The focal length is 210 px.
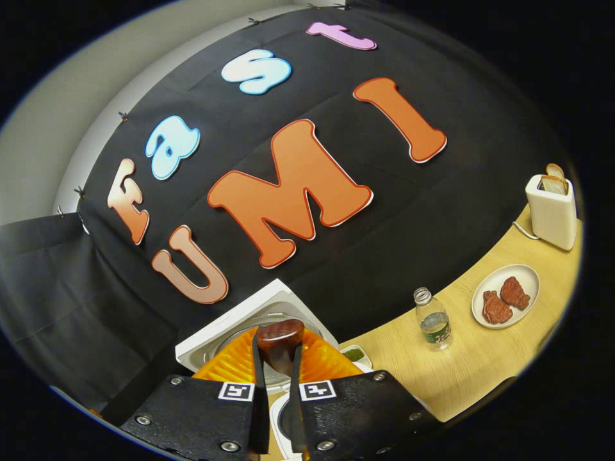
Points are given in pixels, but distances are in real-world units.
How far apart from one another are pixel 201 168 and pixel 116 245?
0.648m

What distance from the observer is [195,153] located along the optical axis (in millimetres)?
494

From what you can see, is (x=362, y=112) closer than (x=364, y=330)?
Yes

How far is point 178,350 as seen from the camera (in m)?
0.208

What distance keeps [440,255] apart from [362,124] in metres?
0.453

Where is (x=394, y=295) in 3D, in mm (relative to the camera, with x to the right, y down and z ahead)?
(267, 213, 546)

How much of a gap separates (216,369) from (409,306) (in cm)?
63.4

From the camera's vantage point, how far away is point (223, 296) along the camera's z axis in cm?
62.1

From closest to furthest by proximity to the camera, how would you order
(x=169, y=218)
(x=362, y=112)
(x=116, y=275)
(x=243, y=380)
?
(x=243, y=380), (x=362, y=112), (x=169, y=218), (x=116, y=275)

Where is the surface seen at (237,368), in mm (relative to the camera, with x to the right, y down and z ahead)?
(-31, 78, 75)

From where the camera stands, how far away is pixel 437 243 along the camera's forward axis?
499 millimetres

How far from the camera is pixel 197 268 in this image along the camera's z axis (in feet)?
1.972

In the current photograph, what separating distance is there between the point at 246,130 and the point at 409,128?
17.13 inches

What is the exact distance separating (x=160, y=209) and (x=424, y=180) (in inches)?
31.44

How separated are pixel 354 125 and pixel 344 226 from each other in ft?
0.967

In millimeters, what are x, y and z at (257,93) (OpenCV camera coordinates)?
(-118, -435, 440)

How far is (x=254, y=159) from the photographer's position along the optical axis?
0.482m

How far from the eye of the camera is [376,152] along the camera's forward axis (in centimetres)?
46.0

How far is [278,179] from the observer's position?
48.5cm

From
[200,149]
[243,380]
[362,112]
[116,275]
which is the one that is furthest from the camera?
[116,275]

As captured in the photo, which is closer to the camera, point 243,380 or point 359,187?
point 243,380

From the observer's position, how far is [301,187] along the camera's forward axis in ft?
1.603

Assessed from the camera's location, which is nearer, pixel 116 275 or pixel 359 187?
pixel 359 187
